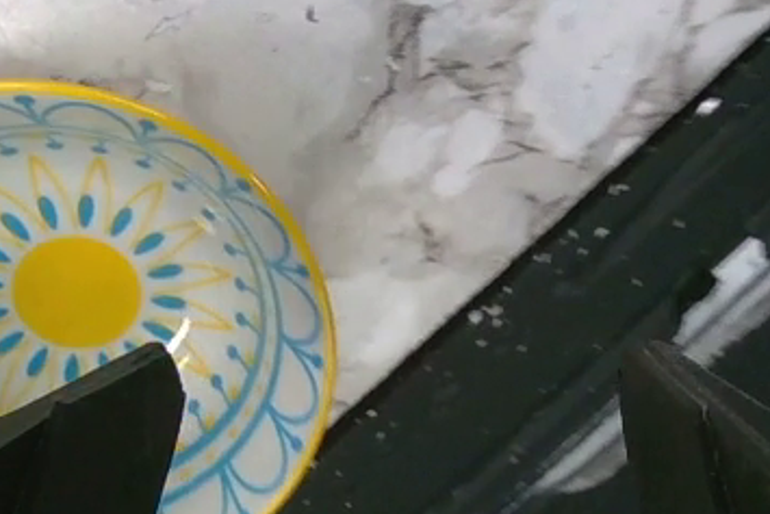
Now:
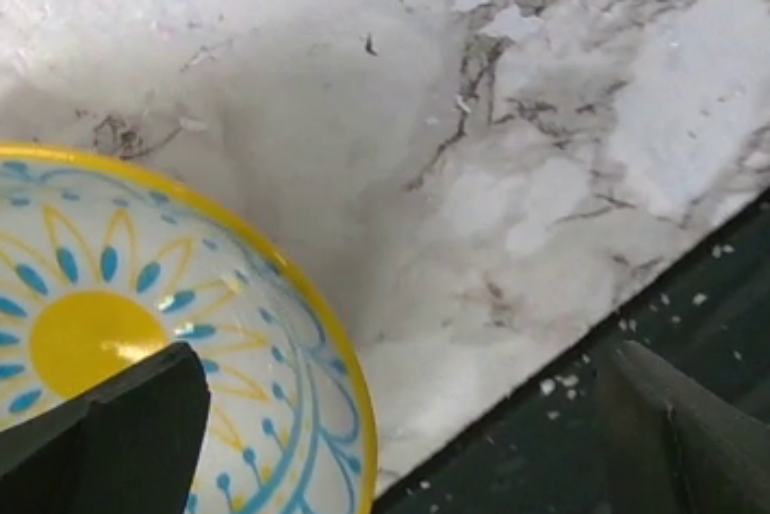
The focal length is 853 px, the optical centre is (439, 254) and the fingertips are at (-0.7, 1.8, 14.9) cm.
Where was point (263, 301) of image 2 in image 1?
[228, 235]
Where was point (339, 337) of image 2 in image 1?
[302, 246]
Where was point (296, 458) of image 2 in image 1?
[261, 372]
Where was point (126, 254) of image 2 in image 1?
[102, 201]
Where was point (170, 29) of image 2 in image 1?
[136, 2]
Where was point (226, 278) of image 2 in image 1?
[195, 218]
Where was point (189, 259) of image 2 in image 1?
[160, 202]
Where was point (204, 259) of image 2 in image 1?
[174, 201]
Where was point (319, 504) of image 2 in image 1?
[285, 404]
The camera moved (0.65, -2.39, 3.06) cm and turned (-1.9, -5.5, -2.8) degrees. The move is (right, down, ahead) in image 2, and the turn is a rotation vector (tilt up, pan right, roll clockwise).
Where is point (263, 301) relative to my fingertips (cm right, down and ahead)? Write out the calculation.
Match in image 1: (228, 235)
Lens distortion: small
Without the rotation = (228, 235) rotated by (1.9, 5.5, 2.8) degrees = (315, 199)
Parallax in y = 199 - 301 = -102 px
Pixels from centre = 199 - 254 = -55 px
Depth = (focal length * move down - pixels from centre * move ahead) / parallax = (853 * (-2.39) - (-55) * 3.06) / (-102) = (-2038.67 - (-168.3)) / (-102) = -1870.37 / (-102) = 18.3 cm
Right of the camera = (x - centre x) * depth / focal length = (263 - 439) * 18.3 / 853 = -3.8 cm
Down from the camera = (y - centre y) * depth / focal length = (301 - 254) * 18.3 / 853 = 1.0 cm
From the fingertips = (right, down, depth) - fingertips = (-3.8, 1.0, 18.3) - (-0.7, 1.8, 14.9) = (-3.1, -0.8, 3.4) cm
Is that point where the fingertips would close? no
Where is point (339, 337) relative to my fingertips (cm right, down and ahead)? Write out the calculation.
Match in image 1: (302, 246)
Lens distortion: small
Without the rotation = (302, 246) rotated by (1.9, 5.5, 2.8) degrees = (386, 213)
Parallax in y = 213 - 337 = -124 px
Pixels from centre = 213 - 254 = -41 px
Depth = (focal length * move down - pixels from centre * move ahead) / parallax = (853 * (-2.39) - (-41) * 3.06) / (-124) = (-2038.67 - (-125.46)) / (-124) = -1913.21 / (-124) = 15.4 cm
Right of the camera = (x - centre x) * depth / focal length = (339 - 439) * 15.4 / 853 = -1.8 cm
Down from the camera = (y - centre y) * depth / focal length = (337 - 254) * 15.4 / 853 = 1.5 cm
From the fingertips = (right, down, depth) - fingertips = (-1.8, 1.5, 15.4) - (-0.7, 1.8, 14.9) = (-1.1, -0.3, 0.5) cm
Is that point where the fingertips would close? maybe
